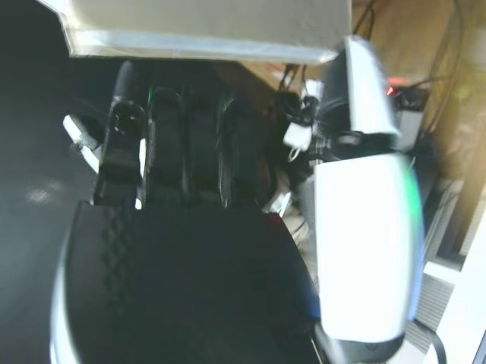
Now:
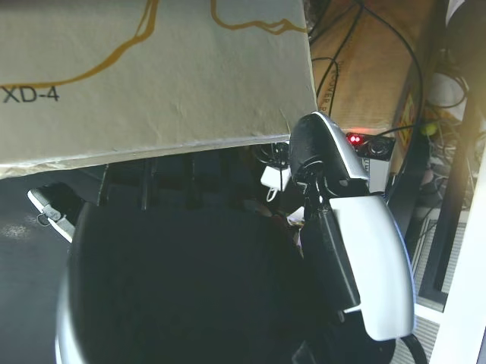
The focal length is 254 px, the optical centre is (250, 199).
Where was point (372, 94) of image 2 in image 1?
[409, 42]
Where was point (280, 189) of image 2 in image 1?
[303, 148]
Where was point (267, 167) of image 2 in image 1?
[291, 124]
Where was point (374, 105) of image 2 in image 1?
[411, 54]
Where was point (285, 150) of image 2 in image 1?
[312, 104]
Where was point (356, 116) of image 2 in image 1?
[390, 66]
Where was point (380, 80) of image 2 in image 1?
[419, 28]
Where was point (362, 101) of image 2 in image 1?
[398, 50]
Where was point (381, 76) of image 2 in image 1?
[420, 23]
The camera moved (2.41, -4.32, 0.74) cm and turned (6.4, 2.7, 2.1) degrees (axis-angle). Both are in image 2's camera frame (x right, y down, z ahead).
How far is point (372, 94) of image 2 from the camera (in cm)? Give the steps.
Same point in image 1: (409, 42)
Lens distortion: too large to triangulate
Estimated depth ≈ 52.2 cm
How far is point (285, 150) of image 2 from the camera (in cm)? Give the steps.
Same point in image 1: (312, 104)
Lens distortion: small
Corrected for the turn = (312, 104) rotated by (-6.4, -2.7, -2.1) degrees = (295, 134)
Parallax in y = 134 - 150 = -16 px
Pixels from centre = 134 - 199 = -65 px
Depth = (focal length · move down - pixels from centre · move ahead) / parallax = (254 · (-4.32) - (-65) · 0.74) / (-16) = (-1097.28 - (-48.1)) / (-16) = -1049.18 / (-16) = 65.6 cm
